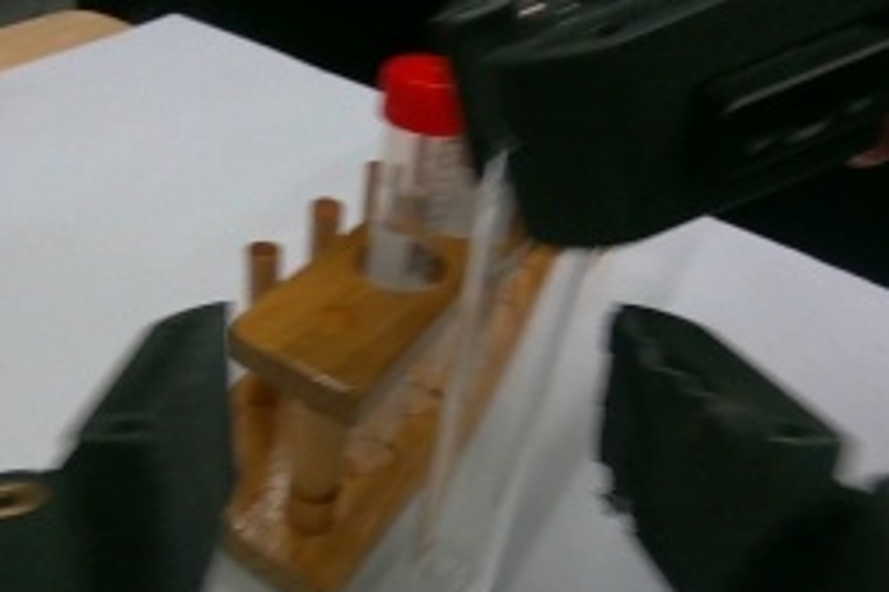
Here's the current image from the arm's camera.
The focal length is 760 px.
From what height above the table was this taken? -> About 7.6 in.
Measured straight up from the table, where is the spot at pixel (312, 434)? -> About 2.1 in.
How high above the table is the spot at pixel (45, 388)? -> About 0.0 in.
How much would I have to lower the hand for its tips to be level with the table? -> About 4.5 in.
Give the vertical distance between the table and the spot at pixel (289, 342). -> About 3.4 in.
